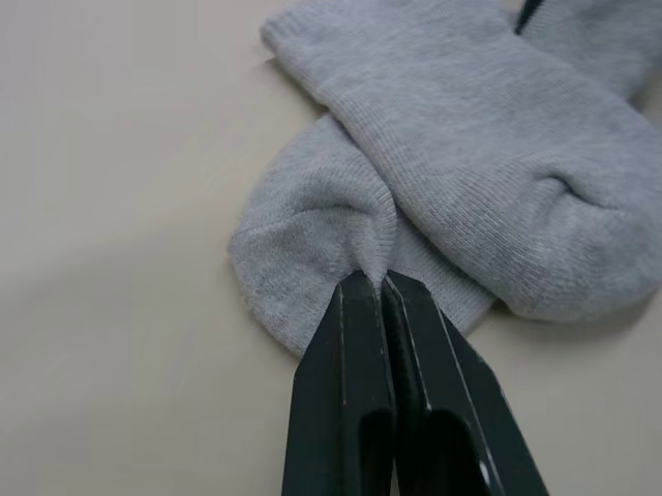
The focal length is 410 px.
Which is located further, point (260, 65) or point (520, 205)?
point (260, 65)

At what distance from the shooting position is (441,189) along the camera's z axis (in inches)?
3.72

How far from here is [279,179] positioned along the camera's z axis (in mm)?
107

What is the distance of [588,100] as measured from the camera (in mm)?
118

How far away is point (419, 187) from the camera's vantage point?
0.318 ft

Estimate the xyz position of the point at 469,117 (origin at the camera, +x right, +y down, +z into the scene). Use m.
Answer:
(0.039, -0.036, 0.113)

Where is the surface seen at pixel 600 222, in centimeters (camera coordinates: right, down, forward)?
(6.0, -0.5, 8.9)

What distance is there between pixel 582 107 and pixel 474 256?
65 millimetres

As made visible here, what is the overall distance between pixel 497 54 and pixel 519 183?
5.9 centimetres

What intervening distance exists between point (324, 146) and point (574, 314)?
0.241 feet

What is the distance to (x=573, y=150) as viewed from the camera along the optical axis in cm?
10.7

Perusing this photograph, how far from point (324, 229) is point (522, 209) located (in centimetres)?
4.5

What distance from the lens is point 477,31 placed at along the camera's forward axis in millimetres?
133

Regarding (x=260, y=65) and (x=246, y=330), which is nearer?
(x=246, y=330)

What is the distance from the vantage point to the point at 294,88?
142mm

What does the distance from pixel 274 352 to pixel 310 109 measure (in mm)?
81

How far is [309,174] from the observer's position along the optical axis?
10.2 cm

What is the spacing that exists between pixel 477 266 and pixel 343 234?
31 mm

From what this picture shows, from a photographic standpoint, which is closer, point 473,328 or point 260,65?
point 473,328

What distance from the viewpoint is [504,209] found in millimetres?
89

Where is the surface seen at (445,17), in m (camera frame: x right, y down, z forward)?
(0.040, -0.078, 0.138)
